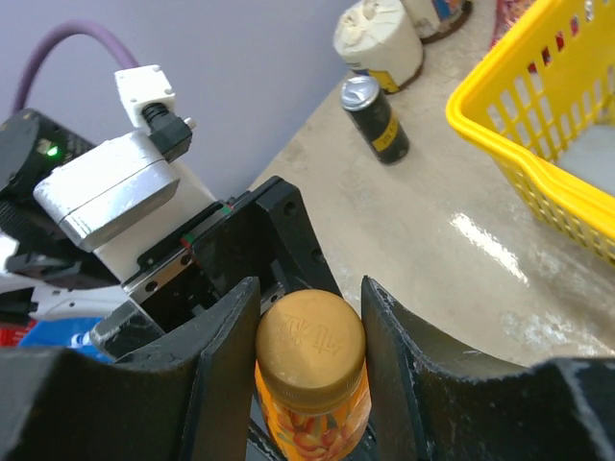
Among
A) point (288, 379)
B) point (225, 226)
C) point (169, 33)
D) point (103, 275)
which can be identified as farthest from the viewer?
point (169, 33)

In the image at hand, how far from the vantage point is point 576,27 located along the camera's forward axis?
32.5 centimetres

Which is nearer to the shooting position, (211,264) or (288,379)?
(288,379)

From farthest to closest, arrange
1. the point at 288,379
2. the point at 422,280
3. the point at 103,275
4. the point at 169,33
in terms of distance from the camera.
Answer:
the point at 169,33 → the point at 422,280 → the point at 103,275 → the point at 288,379

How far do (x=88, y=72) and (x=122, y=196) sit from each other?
532mm

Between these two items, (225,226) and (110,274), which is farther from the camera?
(110,274)

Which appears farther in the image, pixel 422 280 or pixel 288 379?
pixel 422 280

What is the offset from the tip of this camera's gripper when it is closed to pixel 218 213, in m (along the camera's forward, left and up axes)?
(0.042, 0.047, 0.029)

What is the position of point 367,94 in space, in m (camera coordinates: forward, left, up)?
(0.485, -0.067, 0.182)

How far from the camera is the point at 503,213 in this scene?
0.486m

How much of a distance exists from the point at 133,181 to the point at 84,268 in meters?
0.156

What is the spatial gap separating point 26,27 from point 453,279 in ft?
2.099

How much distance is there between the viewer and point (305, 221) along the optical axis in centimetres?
20.3

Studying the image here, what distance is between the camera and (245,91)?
674mm

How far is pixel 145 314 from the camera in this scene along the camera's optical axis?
0.164m

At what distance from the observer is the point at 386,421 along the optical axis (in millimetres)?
89

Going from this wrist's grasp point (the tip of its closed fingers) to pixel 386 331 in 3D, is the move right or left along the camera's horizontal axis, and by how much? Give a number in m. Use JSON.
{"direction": "right", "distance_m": 0.019}

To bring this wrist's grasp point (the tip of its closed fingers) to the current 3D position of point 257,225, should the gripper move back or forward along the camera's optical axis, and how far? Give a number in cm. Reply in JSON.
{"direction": "forward", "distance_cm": 5.3}

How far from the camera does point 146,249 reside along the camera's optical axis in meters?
0.176

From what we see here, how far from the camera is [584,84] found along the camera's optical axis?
0.362m

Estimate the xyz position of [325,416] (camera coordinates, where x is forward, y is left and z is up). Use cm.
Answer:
(13.4, -0.4, -6.4)

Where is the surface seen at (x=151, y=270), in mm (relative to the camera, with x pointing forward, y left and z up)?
(180, 78, -16)

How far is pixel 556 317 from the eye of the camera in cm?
41.8

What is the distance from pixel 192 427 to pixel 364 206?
56.0 centimetres

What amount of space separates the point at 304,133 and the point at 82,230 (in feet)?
2.139

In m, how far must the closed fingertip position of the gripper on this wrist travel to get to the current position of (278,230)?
0.051

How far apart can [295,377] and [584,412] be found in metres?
0.094
